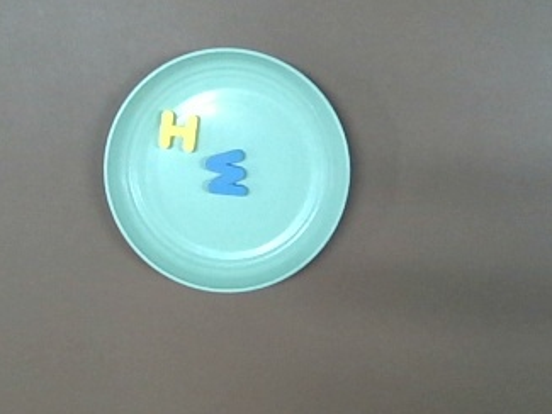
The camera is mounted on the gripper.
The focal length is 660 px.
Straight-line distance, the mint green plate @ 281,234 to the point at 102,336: 7.3 inches.
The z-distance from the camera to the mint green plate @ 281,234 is 22.0 inches.
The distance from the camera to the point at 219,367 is 23.1 inches.
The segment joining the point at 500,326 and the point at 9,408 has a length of 17.7 inches.
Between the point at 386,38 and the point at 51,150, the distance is 11.6 inches.
